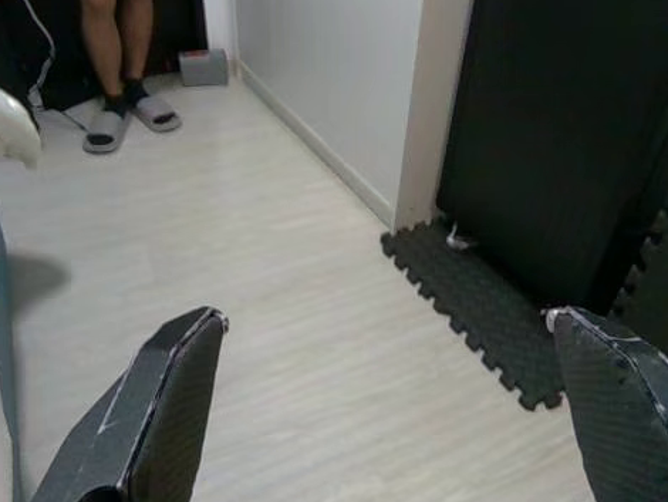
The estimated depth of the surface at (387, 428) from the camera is 1063 mm.
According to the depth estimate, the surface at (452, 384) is 1144 mm from the camera.
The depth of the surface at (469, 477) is 994 mm.
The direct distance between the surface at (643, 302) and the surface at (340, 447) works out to 594 mm.
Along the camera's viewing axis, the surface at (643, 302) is 1018 mm out.
